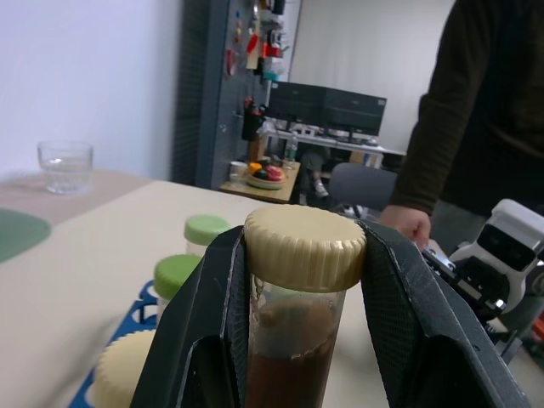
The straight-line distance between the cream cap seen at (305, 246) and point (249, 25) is 147 centimetres.
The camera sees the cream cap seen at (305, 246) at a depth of 8 centimetres.
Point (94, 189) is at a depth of 64 centimetres.
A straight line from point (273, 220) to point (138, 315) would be 23 centimetres long.
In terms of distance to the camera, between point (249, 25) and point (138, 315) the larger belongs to point (249, 25).
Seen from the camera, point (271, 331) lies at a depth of 9 centimetres.
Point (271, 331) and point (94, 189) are 65 centimetres apart.
